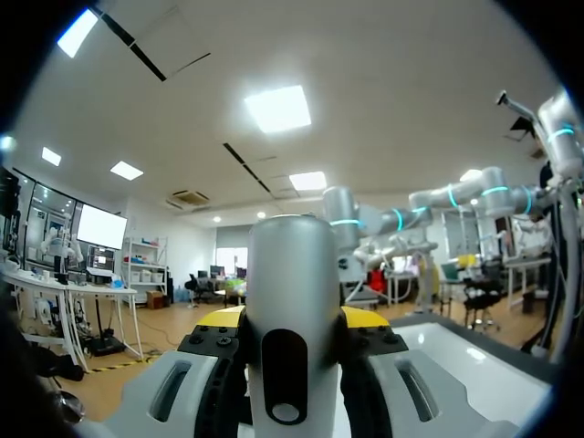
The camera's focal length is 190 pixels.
Tell which is farther away: the spot at pixel 411,168 or the spot at pixel 440,110. Format: JSON
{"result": "spot at pixel 411,168"}
Now find how far the spot at pixel 454,174 is from the spot at pixel 419,154. I need it in meters. Format: JSON
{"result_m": 1.42}
what is distance of the spot at pixel 310,177 to the camera
I need it in meters. Format: JSON
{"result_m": 3.44}
